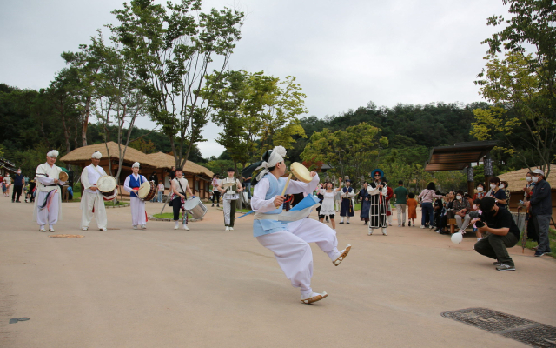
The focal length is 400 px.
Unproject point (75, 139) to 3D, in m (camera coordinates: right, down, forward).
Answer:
(-21.70, -3.67, 42.62)

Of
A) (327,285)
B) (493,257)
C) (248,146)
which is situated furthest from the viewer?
(248,146)

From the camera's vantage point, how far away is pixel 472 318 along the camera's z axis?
165 inches

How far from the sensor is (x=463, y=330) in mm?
3803

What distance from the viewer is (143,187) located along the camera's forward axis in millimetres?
12164

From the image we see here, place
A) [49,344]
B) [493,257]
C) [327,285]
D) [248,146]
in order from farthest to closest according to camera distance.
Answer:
[248,146], [493,257], [327,285], [49,344]

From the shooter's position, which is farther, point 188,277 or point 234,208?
point 234,208

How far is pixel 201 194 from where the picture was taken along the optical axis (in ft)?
130

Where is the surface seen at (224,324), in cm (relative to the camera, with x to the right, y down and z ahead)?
(-49, 137, 362)

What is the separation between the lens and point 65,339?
10.3ft

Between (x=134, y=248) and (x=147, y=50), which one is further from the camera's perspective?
(x=147, y=50)

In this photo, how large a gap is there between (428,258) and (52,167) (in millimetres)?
9276

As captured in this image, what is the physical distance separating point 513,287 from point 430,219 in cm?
917

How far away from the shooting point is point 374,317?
13.3ft

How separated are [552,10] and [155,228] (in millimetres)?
13094

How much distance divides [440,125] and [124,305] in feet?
253

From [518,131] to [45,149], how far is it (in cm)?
4912

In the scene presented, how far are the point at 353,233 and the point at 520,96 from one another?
32.0 feet

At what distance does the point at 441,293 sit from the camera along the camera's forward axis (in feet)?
17.3

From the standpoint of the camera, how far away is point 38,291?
14.6 feet

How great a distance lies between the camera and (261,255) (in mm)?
7973

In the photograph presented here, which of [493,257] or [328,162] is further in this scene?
[328,162]

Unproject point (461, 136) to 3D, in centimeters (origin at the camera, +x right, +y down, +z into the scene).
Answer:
(3153, -649, 6838)
